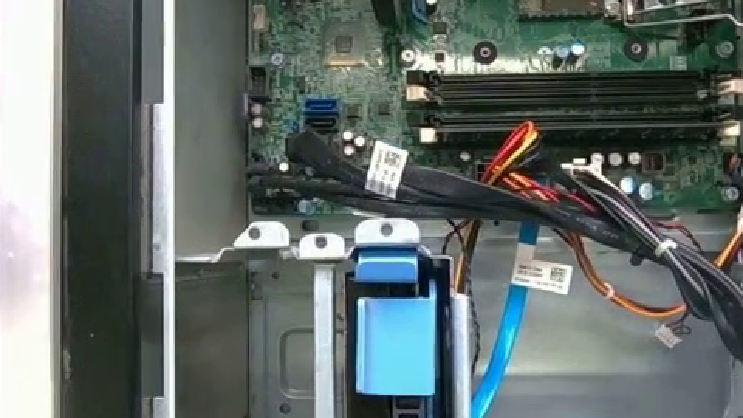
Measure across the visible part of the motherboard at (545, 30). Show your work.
Real span ≈ 24.1 cm
Edge pixels: (251, 30), (736, 30)
Span in pixels = 736 − 251 = 485 px
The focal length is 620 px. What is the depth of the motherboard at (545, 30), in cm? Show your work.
Distance from the camera = focal length × real span ÷ span in pixels = 620 × 24.1 ÷ 485 = 30.8 cm
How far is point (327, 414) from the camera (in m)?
0.170
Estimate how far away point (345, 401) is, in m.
0.172
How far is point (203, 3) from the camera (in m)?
0.252
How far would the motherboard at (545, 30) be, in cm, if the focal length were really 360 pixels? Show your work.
Distance from the camera = focal length × real span ÷ span in pixels = 360 × 24.1 ÷ 485 = 17.9 cm
